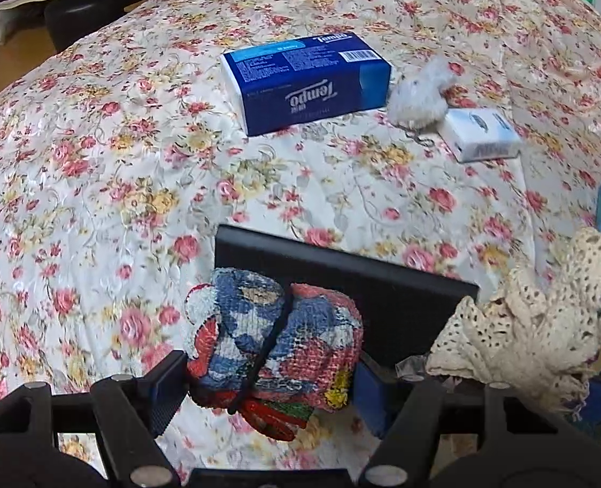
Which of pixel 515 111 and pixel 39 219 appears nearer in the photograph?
pixel 39 219

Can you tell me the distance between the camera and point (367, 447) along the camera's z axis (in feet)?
0.765

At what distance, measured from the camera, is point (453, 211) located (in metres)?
0.325

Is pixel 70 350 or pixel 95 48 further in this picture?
pixel 95 48

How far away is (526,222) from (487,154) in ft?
0.256

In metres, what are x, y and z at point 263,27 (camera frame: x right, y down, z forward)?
(-0.050, -0.323, 0.529)

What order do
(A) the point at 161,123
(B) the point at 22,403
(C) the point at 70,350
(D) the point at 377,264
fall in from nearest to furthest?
(B) the point at 22,403
(D) the point at 377,264
(C) the point at 70,350
(A) the point at 161,123

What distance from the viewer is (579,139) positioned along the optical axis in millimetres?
413

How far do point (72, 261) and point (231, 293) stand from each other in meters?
0.247

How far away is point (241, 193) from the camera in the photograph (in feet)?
1.106

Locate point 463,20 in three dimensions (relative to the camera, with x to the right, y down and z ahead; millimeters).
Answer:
(267, -359, 529)

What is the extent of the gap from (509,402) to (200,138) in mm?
365

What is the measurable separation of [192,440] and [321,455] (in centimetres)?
8.5

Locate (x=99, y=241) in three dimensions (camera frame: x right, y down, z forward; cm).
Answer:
(-16.9, -0.4, 30.7)

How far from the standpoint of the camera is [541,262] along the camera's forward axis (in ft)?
0.962

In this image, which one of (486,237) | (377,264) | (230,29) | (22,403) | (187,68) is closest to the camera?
(22,403)

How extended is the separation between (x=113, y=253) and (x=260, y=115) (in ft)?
0.611

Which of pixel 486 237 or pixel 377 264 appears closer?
pixel 377 264

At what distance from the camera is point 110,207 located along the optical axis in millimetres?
324

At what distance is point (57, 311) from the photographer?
28.3 cm

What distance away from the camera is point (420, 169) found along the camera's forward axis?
0.352 meters

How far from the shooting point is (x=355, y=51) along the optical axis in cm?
37.4

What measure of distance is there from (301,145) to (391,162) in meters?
0.086
